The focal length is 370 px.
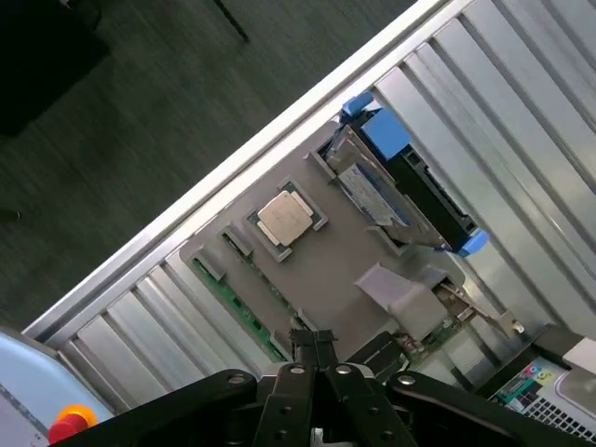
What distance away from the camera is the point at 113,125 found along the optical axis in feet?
3.953

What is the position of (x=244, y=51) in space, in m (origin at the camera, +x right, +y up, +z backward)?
(-0.176, 0.588, -1.217)

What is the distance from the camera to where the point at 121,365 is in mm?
373

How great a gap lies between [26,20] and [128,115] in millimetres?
355

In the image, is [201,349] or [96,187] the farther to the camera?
[96,187]

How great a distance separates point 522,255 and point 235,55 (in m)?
1.120

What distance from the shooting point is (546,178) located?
15.13 inches

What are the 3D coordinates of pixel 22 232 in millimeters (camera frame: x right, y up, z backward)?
(-910, -15, -1202)

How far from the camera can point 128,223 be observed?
121.0cm

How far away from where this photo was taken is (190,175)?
1.214m

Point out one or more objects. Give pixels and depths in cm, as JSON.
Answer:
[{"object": "ram", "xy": [237, 308], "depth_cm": 35.0}, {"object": "red button", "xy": [70, 422], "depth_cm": 31.4}]

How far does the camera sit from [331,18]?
1.230 meters

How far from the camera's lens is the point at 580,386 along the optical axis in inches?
12.45

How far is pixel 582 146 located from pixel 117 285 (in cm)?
50.7

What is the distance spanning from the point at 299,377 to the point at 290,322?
27.2 centimetres

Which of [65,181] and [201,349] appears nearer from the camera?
[201,349]

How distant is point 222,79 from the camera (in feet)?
3.985

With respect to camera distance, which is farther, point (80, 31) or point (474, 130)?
point (80, 31)
